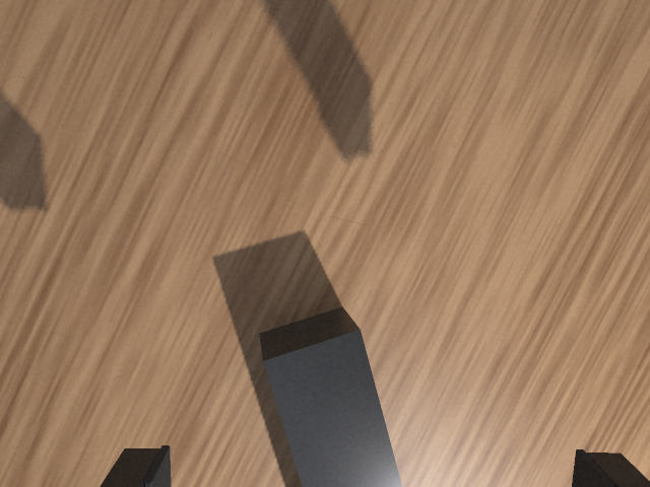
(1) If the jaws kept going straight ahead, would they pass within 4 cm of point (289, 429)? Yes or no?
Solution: yes
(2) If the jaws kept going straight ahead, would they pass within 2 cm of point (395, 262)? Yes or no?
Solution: no
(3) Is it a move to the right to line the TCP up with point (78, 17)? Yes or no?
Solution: no
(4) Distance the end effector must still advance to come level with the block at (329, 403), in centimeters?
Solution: approximately 4.8 cm
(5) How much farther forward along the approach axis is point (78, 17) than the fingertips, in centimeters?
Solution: approximately 6.8 cm
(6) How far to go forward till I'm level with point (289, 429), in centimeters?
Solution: approximately 4.5 cm
